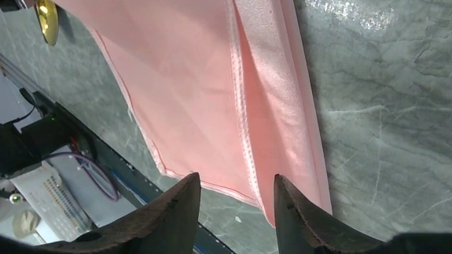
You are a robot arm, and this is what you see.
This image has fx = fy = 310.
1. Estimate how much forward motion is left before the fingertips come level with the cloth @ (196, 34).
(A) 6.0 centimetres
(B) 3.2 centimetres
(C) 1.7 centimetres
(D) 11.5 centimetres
D
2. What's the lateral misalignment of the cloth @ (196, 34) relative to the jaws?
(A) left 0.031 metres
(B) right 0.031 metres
A
